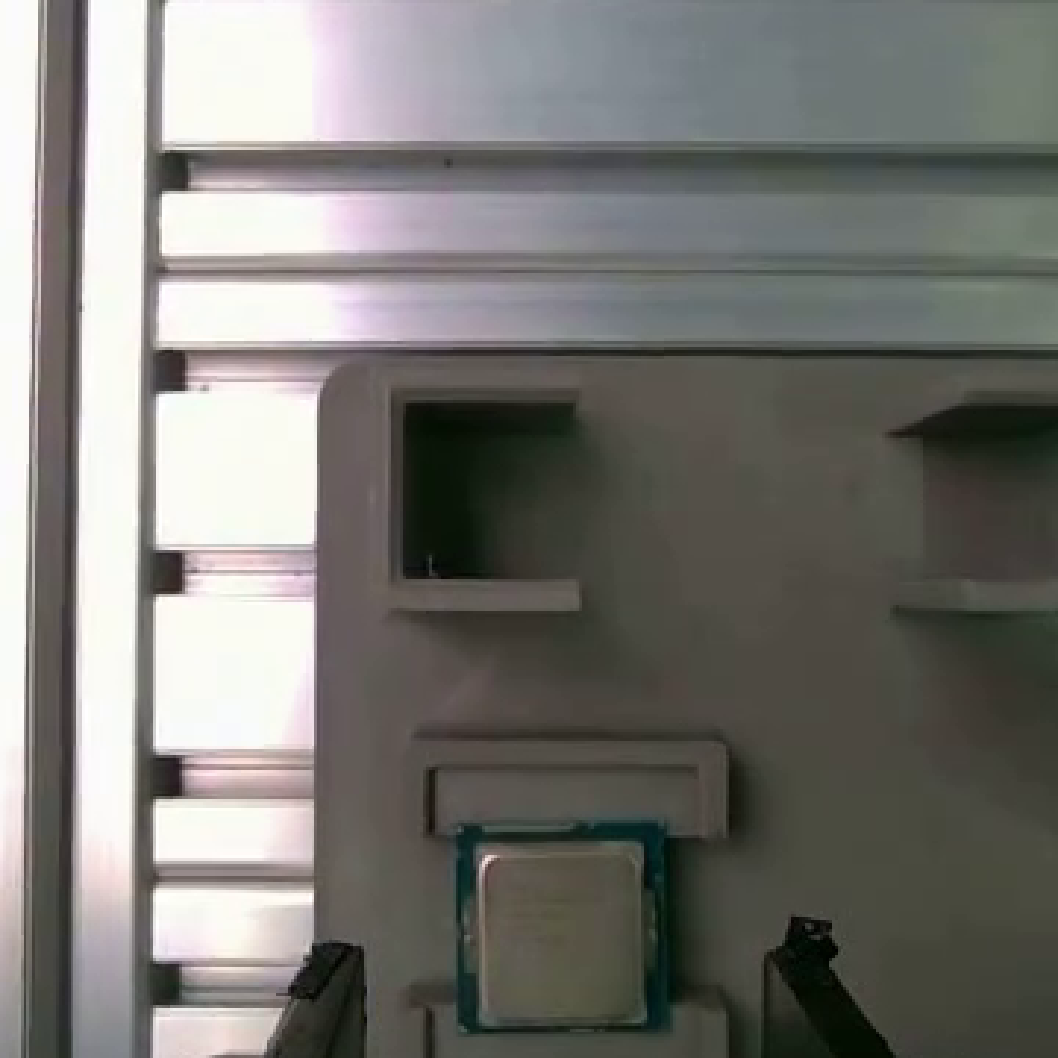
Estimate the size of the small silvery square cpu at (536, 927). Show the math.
True size: about 3.7 cm
Endpoints: (459, 927), (665, 927)
Size in pixels = 665 - 459 = 206 px
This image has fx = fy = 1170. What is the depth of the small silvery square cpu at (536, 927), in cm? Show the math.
Depth = focal length * true size / size in pixels = 1170 * 3.7 / 206 = 21.0 cm
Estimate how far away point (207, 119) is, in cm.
23.3
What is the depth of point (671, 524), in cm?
22.2
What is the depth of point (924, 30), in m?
0.23
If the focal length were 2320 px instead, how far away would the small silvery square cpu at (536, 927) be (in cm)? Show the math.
Depth = focal length * true size / size in pixels = 2320 * 3.7 / 206 = 41.7 cm
